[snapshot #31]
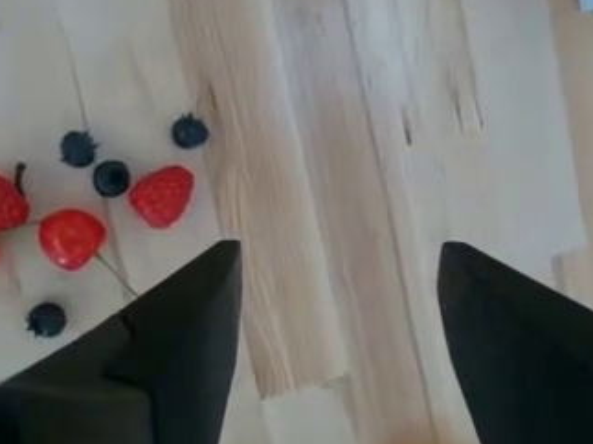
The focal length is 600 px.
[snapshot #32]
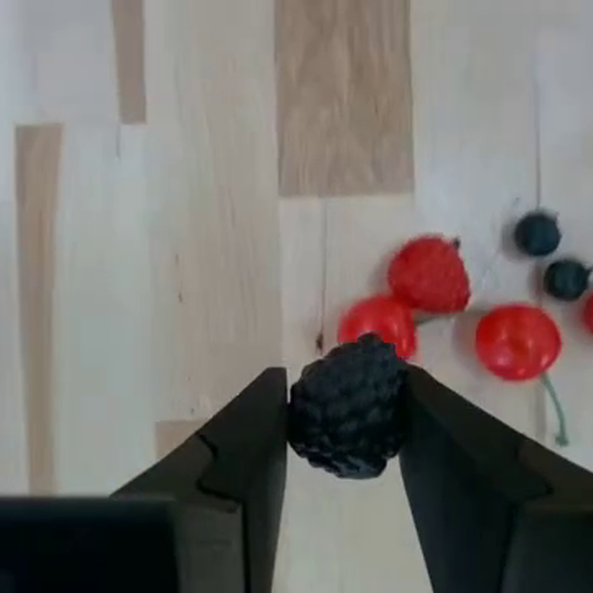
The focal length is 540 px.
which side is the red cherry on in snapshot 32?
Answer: right
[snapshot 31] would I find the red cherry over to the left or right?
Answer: left
